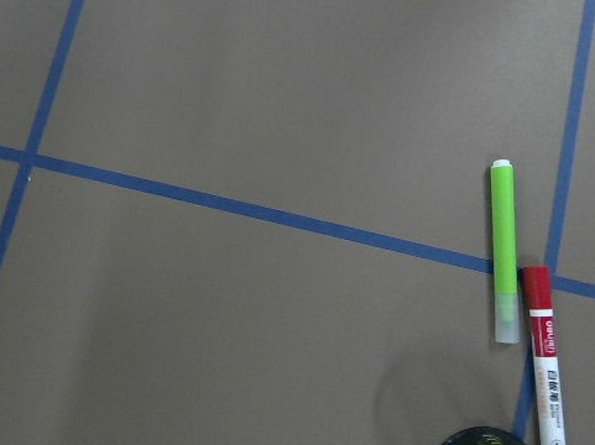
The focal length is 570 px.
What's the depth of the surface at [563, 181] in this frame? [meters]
0.437
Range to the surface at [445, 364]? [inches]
16.6
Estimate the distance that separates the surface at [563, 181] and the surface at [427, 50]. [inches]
5.6
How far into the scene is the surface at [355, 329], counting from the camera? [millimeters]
421
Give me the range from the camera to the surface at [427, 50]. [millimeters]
445
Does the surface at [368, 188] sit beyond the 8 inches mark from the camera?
Yes
